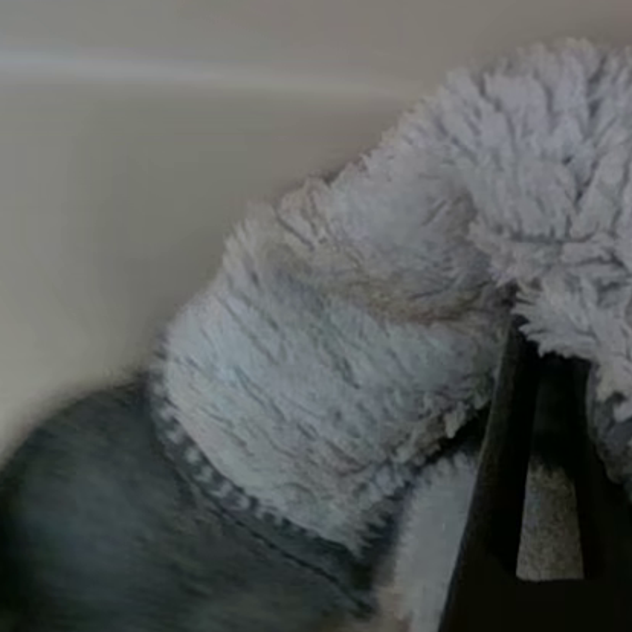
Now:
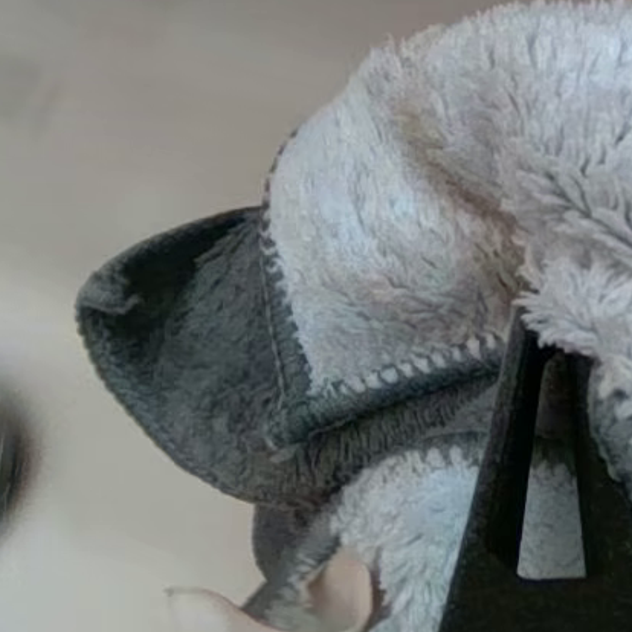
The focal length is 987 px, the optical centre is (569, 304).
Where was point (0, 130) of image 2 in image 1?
out of view
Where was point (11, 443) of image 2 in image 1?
out of view
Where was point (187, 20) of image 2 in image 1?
out of view
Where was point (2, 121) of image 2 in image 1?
out of view
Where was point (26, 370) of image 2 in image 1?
out of view
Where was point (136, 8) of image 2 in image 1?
out of view
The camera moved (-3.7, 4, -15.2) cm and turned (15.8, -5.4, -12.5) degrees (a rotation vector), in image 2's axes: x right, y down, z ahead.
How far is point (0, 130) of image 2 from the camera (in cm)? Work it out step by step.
Match in image 1: out of view, so can't triangulate
Depth ≈ 29.8 cm
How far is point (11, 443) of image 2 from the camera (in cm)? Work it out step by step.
Match in image 1: out of view, so can't triangulate
Depth ≈ 33.9 cm
